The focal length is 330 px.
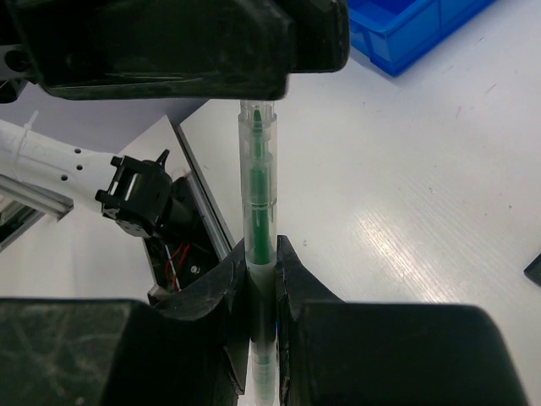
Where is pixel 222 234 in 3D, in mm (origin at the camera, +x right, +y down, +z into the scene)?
(-80, 49, 482)

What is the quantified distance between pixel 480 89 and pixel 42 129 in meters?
0.711

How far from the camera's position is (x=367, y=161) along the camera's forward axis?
431 mm

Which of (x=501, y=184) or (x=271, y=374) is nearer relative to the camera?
(x=271, y=374)

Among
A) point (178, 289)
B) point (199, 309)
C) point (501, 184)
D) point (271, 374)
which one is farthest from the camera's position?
point (178, 289)

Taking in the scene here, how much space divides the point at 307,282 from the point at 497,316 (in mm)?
289

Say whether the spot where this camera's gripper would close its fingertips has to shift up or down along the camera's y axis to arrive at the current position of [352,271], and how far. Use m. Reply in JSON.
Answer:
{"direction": "down", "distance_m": 0.060}

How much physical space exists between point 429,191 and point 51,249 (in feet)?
2.272

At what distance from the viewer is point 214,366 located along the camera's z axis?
6.5cm

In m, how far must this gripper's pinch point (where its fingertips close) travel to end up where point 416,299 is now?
0.245

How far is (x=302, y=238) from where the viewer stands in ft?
1.381

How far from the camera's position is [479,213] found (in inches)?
13.43

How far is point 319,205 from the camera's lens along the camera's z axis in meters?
0.432

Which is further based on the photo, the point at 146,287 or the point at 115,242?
the point at 115,242

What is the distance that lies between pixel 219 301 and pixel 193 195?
475 millimetres

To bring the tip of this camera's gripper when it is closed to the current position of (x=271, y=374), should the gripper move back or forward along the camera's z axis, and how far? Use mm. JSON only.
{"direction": "back", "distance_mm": 26}

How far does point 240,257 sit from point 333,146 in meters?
0.376

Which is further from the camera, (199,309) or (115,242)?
(115,242)

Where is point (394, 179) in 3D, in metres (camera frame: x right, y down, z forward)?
(0.141, -0.025, 0.401)

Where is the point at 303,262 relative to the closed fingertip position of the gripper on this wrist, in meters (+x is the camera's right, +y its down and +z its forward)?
(0.037, 0.056, 0.256)

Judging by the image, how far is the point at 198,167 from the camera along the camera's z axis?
578mm

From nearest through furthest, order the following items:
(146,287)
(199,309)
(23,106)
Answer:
(199,309) < (146,287) < (23,106)

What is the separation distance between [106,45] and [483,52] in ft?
1.597

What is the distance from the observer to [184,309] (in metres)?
0.069

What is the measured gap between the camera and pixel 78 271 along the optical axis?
58.8cm

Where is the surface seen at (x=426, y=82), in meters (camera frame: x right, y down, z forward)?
(0.201, -0.160, 0.446)

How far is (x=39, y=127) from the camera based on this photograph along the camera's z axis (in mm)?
599
